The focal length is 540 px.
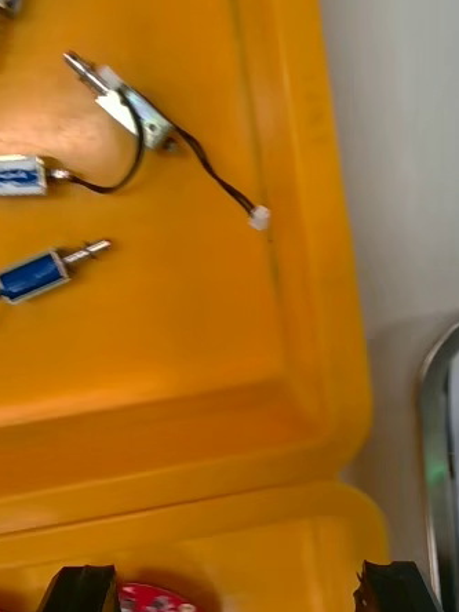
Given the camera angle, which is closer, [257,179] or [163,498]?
[163,498]

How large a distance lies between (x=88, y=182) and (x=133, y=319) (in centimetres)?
6.4

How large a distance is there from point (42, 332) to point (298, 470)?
0.437ft

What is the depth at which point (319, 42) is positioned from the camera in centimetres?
18.2

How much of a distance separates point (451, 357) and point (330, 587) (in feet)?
0.434

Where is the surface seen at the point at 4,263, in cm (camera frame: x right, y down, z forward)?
(-10.1, -1.9, 24.7)

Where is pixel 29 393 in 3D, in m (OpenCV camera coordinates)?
(-0.095, 0.042, 0.257)

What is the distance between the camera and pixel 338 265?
19.2cm

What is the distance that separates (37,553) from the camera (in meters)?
0.197

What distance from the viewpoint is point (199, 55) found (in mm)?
237

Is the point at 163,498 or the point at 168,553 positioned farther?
the point at 168,553

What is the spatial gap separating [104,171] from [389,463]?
0.648 feet

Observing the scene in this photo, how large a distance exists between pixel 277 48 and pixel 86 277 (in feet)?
0.420

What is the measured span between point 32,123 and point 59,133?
0.012 meters

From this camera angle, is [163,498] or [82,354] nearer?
[163,498]

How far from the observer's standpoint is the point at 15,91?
0.773 feet

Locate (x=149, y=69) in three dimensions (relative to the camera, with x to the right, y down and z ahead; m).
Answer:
(-0.034, -0.101, 0.237)

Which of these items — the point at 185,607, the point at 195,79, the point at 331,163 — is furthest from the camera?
the point at 185,607

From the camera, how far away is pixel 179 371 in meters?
0.258

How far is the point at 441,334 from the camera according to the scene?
9.30 inches

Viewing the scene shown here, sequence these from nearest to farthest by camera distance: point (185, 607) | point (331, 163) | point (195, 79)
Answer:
1. point (331, 163)
2. point (195, 79)
3. point (185, 607)

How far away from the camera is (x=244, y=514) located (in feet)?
0.663

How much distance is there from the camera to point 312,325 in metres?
0.202
